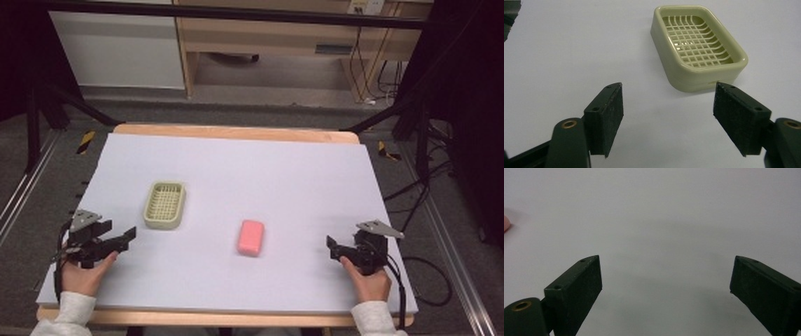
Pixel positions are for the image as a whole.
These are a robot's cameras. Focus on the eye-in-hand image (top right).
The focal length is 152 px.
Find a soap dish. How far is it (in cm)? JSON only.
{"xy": [698, 45], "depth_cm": 19.2}
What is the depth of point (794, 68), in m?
0.209
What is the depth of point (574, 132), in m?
0.061
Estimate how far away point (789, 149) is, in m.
0.051
